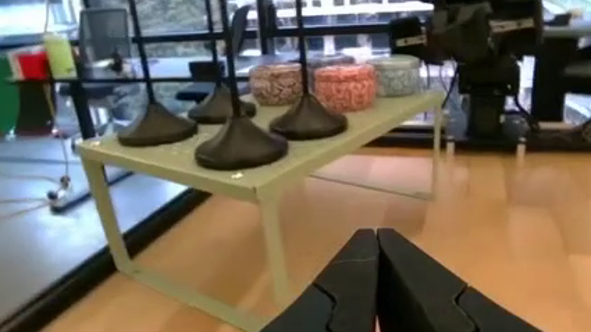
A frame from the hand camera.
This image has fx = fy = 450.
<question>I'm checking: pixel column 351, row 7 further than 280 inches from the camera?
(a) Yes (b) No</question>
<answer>(b)</answer>
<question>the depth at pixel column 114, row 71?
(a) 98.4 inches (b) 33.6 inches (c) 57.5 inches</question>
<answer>(a)</answer>
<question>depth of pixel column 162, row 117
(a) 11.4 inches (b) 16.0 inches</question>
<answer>(b)</answer>
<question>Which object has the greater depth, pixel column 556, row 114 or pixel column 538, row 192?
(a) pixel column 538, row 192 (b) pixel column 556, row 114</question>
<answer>(b)</answer>
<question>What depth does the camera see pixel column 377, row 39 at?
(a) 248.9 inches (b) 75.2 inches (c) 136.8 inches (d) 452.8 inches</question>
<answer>(c)</answer>
